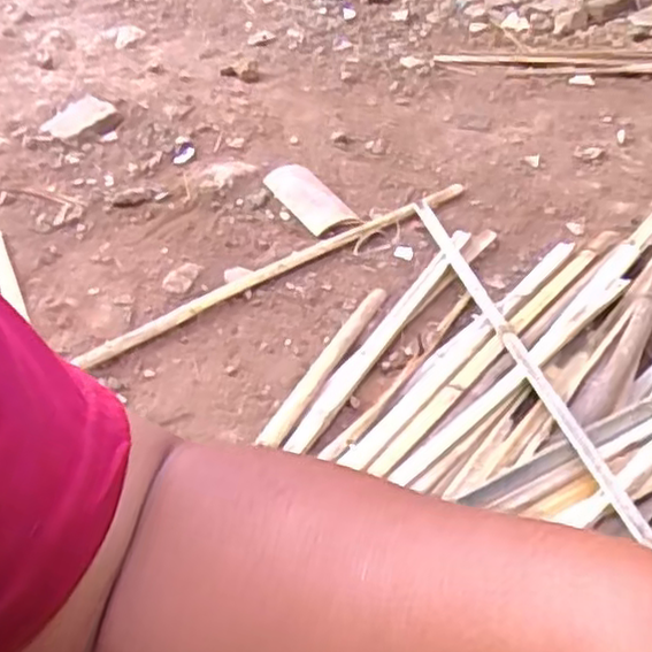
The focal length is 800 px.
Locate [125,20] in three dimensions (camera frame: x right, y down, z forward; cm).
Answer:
(-50.1, -76.6, 198.3)

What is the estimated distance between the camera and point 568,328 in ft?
3.411

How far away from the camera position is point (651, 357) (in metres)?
1.054

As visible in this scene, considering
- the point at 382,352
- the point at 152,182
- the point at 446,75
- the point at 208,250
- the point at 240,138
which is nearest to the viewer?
the point at 382,352

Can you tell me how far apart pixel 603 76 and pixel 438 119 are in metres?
0.428

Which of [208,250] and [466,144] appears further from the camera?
[466,144]

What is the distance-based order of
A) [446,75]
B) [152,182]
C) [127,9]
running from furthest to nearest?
[127,9] → [446,75] → [152,182]

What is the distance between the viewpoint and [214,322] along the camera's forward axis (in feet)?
3.677

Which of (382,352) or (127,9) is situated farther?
(127,9)

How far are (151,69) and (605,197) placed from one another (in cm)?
104.7

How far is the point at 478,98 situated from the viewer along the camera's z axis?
171.2cm

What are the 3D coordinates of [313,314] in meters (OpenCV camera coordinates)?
(-0.018, -0.017, 1.137)

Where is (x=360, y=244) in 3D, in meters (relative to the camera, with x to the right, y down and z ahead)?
(0.054, -0.127, 1.241)

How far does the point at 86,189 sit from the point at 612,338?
0.932 m

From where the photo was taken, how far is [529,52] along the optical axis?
1844mm

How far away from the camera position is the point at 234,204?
1.365 metres

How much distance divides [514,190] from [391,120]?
1.169ft

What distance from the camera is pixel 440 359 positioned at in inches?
40.79

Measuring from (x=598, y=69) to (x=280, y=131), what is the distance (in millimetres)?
747

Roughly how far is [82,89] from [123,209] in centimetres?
49.0

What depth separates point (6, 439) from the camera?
0.250 meters

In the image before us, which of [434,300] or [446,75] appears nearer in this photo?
[434,300]

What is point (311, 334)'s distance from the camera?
110.0 centimetres
